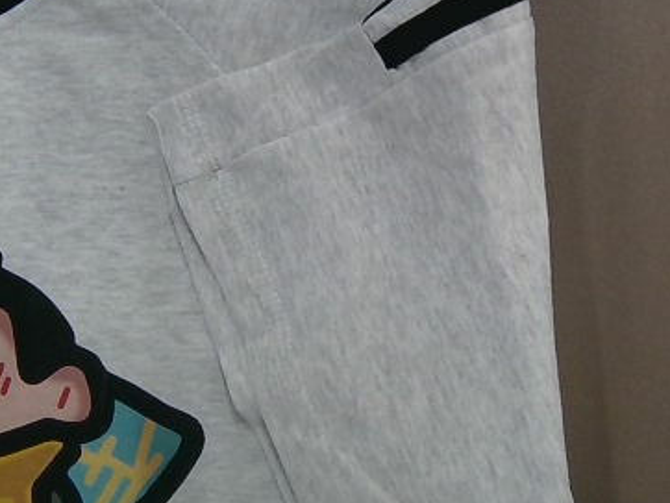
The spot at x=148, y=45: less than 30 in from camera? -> Yes.
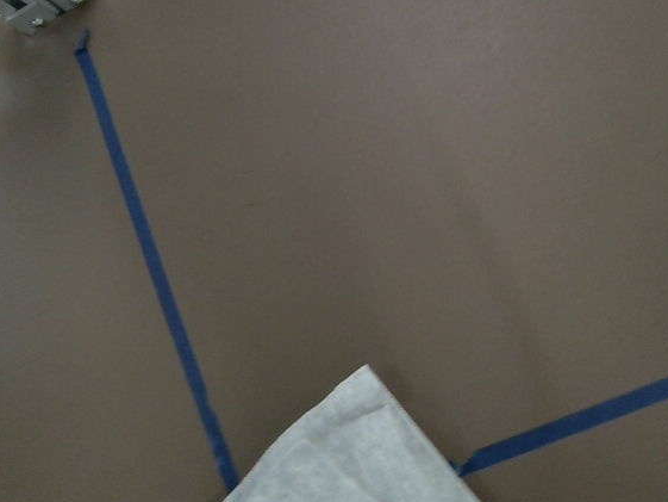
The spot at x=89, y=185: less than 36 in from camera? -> Yes.
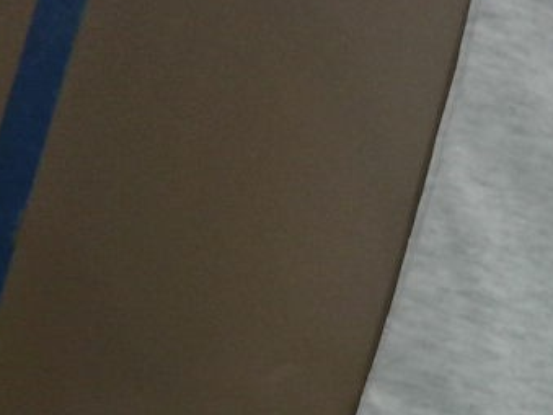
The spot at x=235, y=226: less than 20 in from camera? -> Yes.
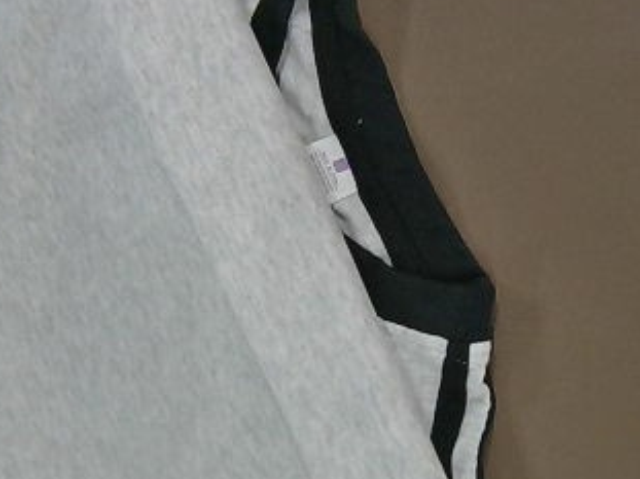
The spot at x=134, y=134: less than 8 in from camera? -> No.
